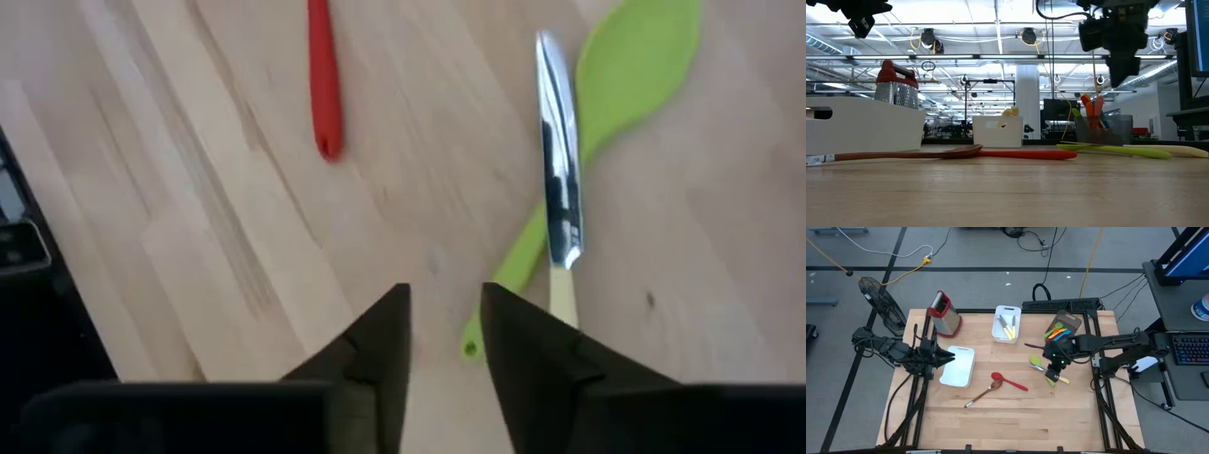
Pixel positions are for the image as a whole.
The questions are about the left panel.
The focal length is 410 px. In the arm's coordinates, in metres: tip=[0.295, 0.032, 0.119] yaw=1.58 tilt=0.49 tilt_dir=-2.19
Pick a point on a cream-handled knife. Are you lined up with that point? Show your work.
Cream-handled knife: pixel (558, 190)
Spot straight below the gripper: (509, 251)
Gap right in the picture: about 0.023 m
Gap up in the picture: about 0.031 m
Picture right, in the arm's axes = (cos(yaw), sin(yaw)) = (cos(1.58), sin(1.58)) = (-0.009, 1.000)
Picture up, in the arm's axes = (-sin(yaw), cos(yaw)) = (-1.000, -0.009)
Move = gap right * picture right + gap up * picture up = 0.023 * (-0.009, 1.000) + 0.031 * (-1.000, -0.009) = (-0.031, 0.023) m
New position = tip + move = (0.295, 0.032) + (-0.031, 0.023) = (0.264, 0.055) m
Distance to move = sqrt((-0.031)^2 + 0.023^2) = 0.039 m
Lined up (within 0.02 m)? 0.039 >= 0.02, so no
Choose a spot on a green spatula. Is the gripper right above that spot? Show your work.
Green spatula: pixel (619, 88)
Spot straight below the gripper: (509, 251)
Gap right in the picture: about 0.048 m
Gap up in the picture: about 0.076 m
Picture right, in the arm's axes = (cos(yaw), sin(yaw)) = (cos(1.58), sin(1.58)) = (-0.009, 1.000)
Picture up, in the arm's axes = (-sin(yaw), cos(yaw)) = (-1.000, -0.009)
Move = gap right * picture right + gap up * picture up = 0.048 * (-0.009, 1.000) + 0.076 * (-1.000, -0.009) = (-0.076, 0.047) m
New position = tip + move = (0.295, 0.032) + (-0.076, 0.047) = (0.219, 0.079) m
Distance to move = sqrt((-0.076)^2 + 0.047^2) = 0.089 m
Lined up (within 0.02 m)? 0.089 >= 0.02, so no
